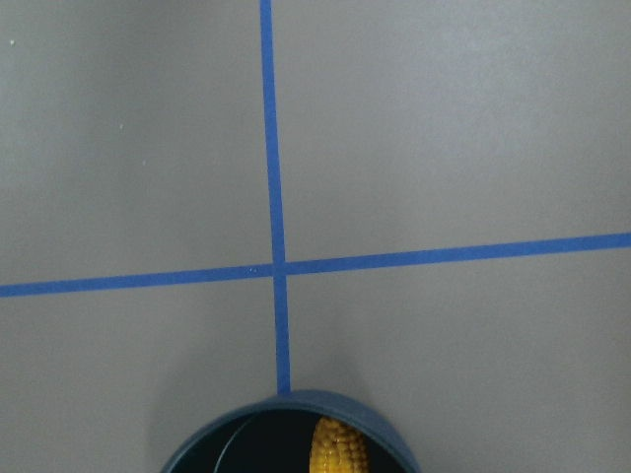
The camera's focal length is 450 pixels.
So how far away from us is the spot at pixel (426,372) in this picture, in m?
0.321 m
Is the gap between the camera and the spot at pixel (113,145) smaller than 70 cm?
yes
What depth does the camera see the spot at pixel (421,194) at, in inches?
13.5 in
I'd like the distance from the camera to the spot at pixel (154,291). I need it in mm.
359 mm
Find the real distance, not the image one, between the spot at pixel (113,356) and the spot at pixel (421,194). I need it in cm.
26.8 cm
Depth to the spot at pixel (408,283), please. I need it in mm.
333 mm
